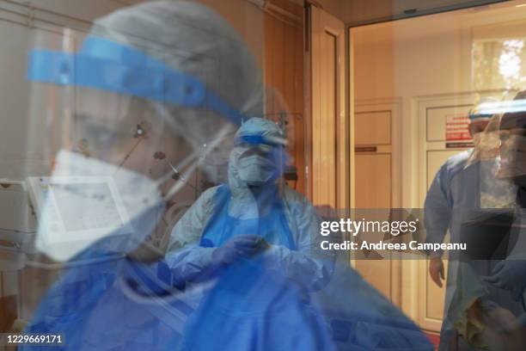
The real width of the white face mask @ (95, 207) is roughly 123 mm.
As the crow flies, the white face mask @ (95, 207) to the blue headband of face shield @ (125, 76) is 138 mm.
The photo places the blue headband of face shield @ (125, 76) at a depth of 695 mm.
